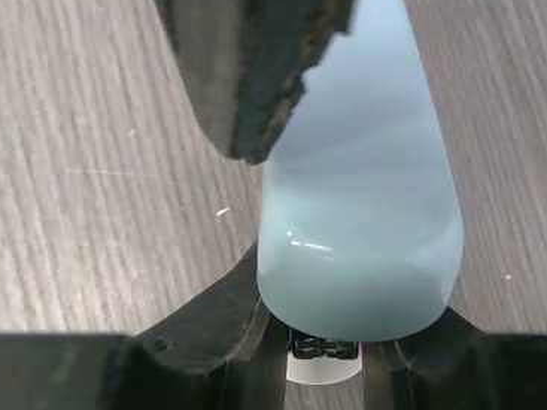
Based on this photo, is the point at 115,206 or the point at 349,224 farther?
the point at 115,206

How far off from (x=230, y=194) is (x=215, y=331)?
8.2 centimetres

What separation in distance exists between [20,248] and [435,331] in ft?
0.39

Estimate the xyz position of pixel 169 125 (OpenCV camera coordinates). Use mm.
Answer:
(-28, -22, 165)

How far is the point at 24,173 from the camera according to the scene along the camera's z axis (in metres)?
0.16

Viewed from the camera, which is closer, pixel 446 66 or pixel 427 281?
pixel 427 281

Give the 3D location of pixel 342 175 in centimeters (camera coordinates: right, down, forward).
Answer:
(1.0, -0.4, 8.3)

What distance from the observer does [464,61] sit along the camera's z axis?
17.1cm

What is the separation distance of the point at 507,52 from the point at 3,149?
14.7 cm

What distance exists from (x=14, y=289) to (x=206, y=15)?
0.13 m

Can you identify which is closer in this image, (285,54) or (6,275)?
(285,54)

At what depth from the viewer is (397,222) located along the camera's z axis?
0.254 feet

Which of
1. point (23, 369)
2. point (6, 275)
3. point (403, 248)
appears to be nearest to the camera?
point (23, 369)

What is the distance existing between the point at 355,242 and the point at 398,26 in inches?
2.21

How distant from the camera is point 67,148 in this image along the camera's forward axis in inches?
6.40

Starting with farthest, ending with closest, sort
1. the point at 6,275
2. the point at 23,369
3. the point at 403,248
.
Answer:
the point at 6,275 → the point at 403,248 → the point at 23,369

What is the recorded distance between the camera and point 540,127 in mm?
171

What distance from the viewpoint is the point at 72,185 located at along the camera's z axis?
0.532 feet

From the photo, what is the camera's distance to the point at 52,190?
162 mm

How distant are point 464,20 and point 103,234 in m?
0.12

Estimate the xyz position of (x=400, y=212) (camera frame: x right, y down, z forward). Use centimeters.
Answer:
(1.7, 0.1, 7.8)

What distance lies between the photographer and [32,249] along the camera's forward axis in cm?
16.0

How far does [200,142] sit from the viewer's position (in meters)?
0.17
